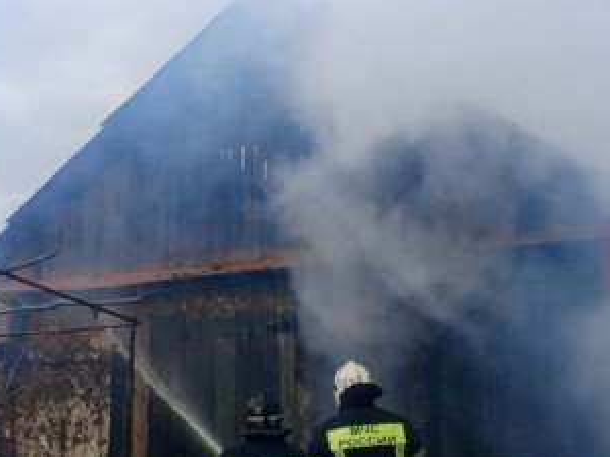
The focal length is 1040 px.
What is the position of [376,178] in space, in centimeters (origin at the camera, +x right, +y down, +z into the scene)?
(54, -37, 829)

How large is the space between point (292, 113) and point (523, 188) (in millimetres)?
2040

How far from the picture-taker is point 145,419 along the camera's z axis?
8.87 metres

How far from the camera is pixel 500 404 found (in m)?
7.87

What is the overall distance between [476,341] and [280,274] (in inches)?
65.1

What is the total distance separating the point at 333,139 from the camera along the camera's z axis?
8.54m

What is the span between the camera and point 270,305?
28.2ft

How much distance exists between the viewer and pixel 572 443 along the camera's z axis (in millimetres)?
7701

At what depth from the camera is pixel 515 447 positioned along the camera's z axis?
7.79m

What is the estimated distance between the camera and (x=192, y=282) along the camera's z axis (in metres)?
8.91

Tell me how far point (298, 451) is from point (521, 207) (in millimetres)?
2576

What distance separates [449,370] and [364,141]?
6.23ft

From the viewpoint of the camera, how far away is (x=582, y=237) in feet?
25.5

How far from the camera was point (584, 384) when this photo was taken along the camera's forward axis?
7.76 meters

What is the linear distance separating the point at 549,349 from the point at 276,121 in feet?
9.57

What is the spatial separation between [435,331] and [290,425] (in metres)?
1.39

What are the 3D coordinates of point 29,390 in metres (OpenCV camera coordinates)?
(-2.58, 1.52, 9.46)

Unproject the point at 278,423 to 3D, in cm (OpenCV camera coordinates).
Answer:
(-17, 127, 671)
